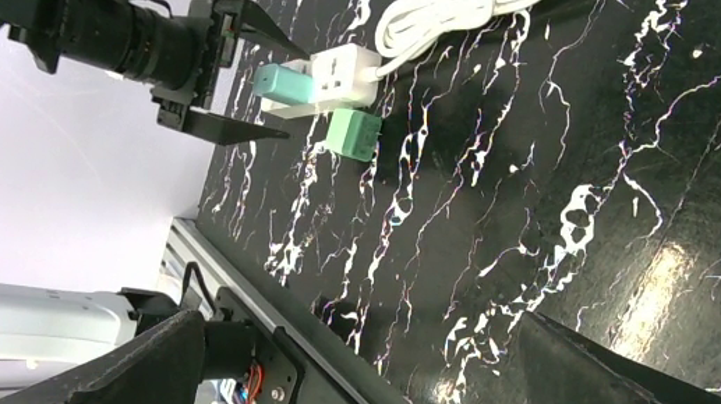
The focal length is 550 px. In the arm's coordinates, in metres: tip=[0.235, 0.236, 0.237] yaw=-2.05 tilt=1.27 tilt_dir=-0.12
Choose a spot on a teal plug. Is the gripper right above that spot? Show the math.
Teal plug: pixel (281, 84)
Spot straight below the gripper: (674, 351)
Gap right in the picture ≈ -0.279 m
Gap up in the picture ≈ 0.257 m
Picture right, in the arm's axes = (cos(yaw), sin(yaw)) = (cos(-2.05), sin(-2.05)) = (-0.461, -0.887)
Picture up, in the arm's axes = (-sin(yaw), cos(yaw)) = (0.887, -0.461)
Move = gap right × picture right + gap up × picture up = -0.279 × (-0.461, -0.887) + 0.257 × (0.887, -0.461) = (0.357, 0.129) m
New position = tip + move = (0.235, 0.236) + (0.357, 0.129) = (0.592, 0.365) m
Distance to move = √(0.357² + 0.129²) = 0.380 m
Lined up (within 0.02 m)? 0.380 ≥ 0.02, so no
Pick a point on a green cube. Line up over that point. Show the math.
Green cube: pixel (352, 137)
Spot straight below the gripper: (674, 351)
Gap right in the picture ≈ -0.228 m
Gap up in the picture ≈ 0.198 m
Picture right, in the arm's axes = (cos(yaw), sin(yaw)) = (cos(-2.05), sin(-2.05)) = (-0.461, -0.887)
Picture up, in the arm's axes = (-sin(yaw), cos(yaw)) = (0.887, -0.461)
Move = gap right × picture right + gap up × picture up = -0.228 × (-0.461, -0.887) + 0.198 × (0.887, -0.461) = (0.281, 0.111) m
New position = tip + move = (0.235, 0.236) + (0.281, 0.111) = (0.516, 0.347) m
Distance to move = √(0.281² + 0.111²) = 0.302 m
Lined up before moving (within 0.02 m)? 0.302 ≥ 0.02, so no
